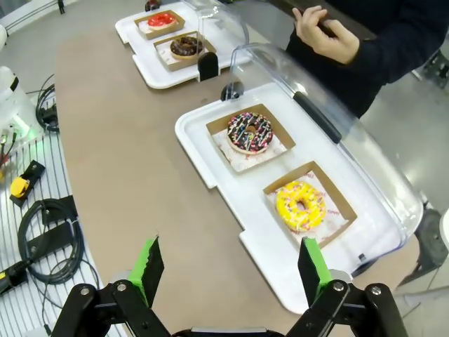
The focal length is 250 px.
the yellow donut at pixel (297,192) camera range ... 43.7 cm.
the chocolate donut at pixel (250,130) width, estimated ... 9.2 cm.
depth to the chocolate donut at pixel (250,130) ... 51.8 cm.
the chocolate donut at pixel (250,130) to the yellow donut at pixel (297,192) dist ... 16.6 cm.
